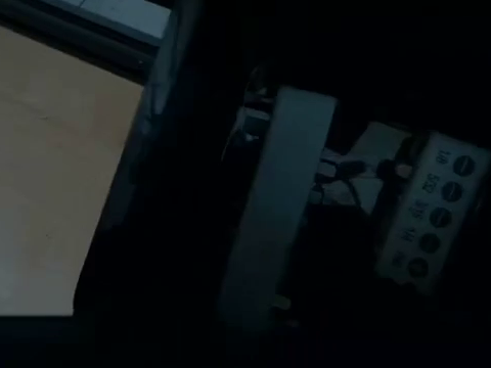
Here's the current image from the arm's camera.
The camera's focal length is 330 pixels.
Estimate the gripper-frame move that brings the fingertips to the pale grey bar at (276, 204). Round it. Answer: 1 centimetre to the right, 2 centimetres up, 2 centimetres back
